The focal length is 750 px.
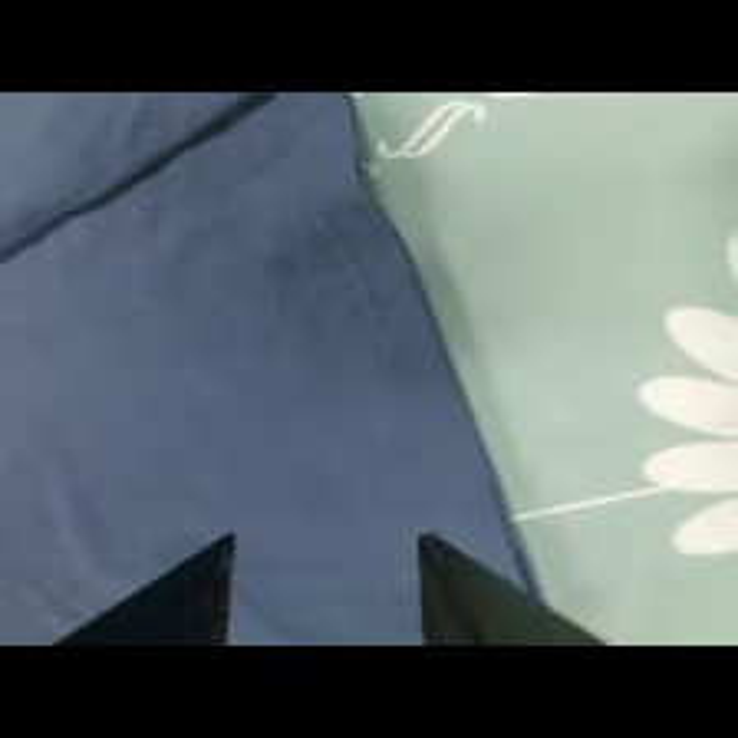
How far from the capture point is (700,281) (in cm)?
19.8

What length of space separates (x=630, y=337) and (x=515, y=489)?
0.059 m

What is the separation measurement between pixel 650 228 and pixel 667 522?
0.083 metres

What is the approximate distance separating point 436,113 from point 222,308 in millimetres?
100

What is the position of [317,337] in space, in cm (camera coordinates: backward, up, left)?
(-25.8, 2.5, 0.1)

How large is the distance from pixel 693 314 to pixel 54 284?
23.8 cm

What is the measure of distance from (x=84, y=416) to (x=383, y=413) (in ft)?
0.454

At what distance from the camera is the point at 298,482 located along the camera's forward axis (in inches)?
11.00

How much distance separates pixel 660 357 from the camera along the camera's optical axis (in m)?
0.208

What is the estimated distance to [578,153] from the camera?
0.677 feet

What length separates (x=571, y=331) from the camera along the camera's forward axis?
0.720 feet

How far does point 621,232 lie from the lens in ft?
0.676

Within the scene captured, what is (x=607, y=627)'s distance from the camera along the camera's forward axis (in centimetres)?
23.7

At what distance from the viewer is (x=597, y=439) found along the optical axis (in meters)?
0.223

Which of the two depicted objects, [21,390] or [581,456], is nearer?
[581,456]

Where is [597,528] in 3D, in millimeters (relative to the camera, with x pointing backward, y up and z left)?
(-230, -36, -84)

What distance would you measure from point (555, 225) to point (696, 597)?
11.5 cm

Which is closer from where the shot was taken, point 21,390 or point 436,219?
point 436,219

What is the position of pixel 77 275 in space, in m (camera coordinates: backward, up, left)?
(-0.305, 0.055, 0.098)

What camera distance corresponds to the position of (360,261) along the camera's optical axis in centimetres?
24.5
